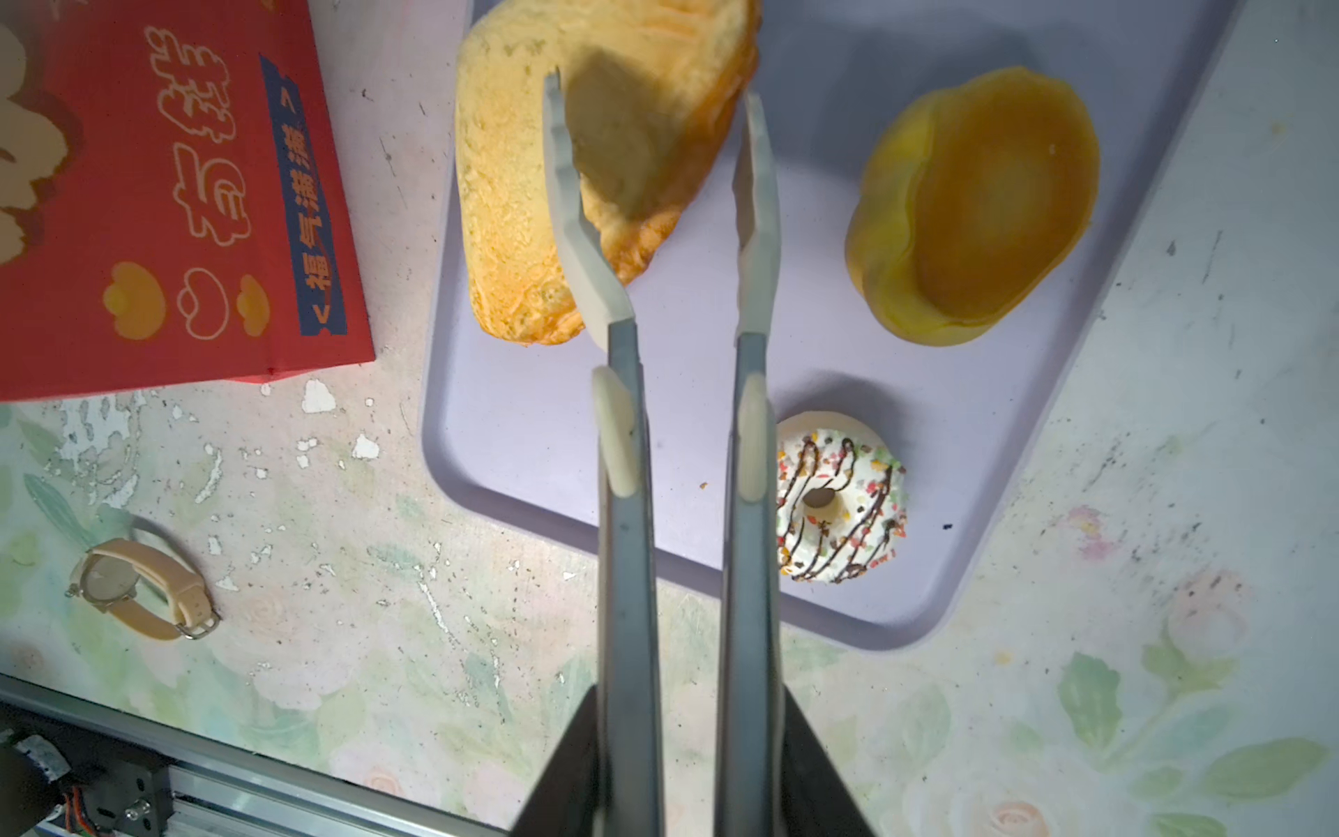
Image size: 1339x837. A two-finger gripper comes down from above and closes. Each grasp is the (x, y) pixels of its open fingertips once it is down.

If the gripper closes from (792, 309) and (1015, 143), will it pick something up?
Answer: No

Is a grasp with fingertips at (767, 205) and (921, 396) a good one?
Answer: No

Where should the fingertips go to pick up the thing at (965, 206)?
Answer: [[870, 99], [1028, 306]]

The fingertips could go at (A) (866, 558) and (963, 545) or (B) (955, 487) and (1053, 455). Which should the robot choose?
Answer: B

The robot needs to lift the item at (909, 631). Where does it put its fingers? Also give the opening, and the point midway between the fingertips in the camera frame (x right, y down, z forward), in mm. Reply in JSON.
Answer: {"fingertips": [[934, 521], [1036, 495]], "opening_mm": 43, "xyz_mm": [137, 29, 214]}

